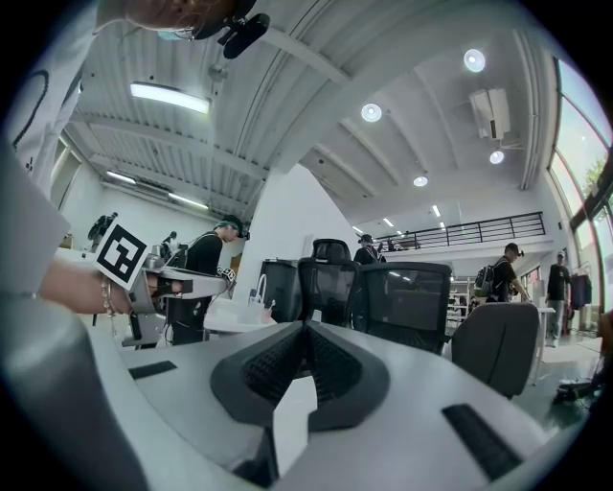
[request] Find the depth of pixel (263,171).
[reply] 93.6 in.
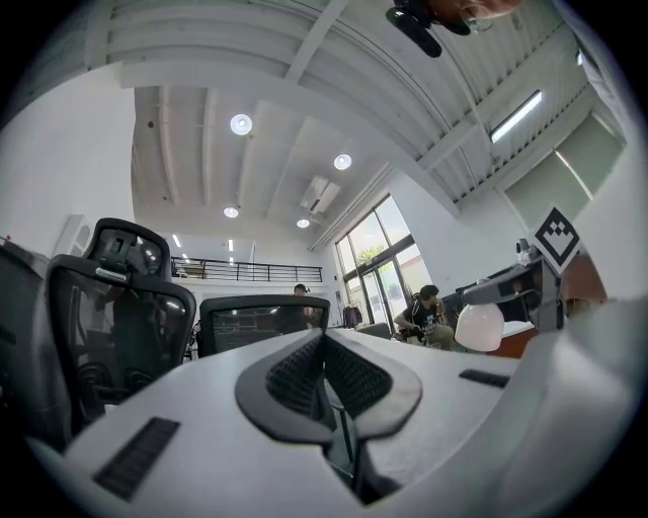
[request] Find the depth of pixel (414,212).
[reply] 149.2 in.
